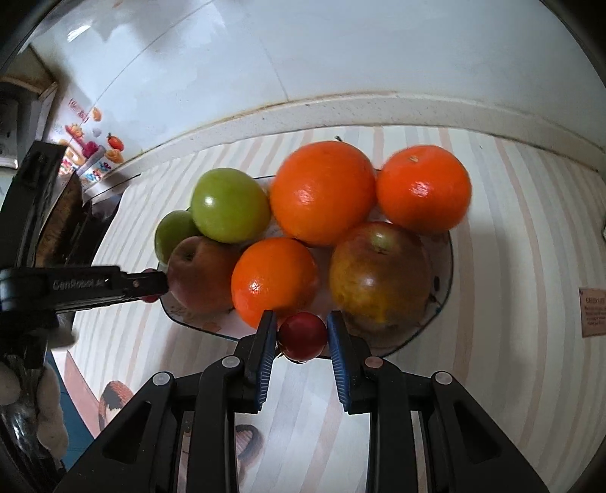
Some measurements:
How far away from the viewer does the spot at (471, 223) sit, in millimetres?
Maybe 165 millimetres.

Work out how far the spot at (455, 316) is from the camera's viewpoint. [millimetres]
140 millimetres from the camera.

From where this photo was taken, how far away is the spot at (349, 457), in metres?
Looks like 0.117 metres.

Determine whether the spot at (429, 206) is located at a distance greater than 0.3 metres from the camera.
No

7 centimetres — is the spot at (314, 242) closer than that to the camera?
No

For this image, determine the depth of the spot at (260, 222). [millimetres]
Roughly 155 millimetres.

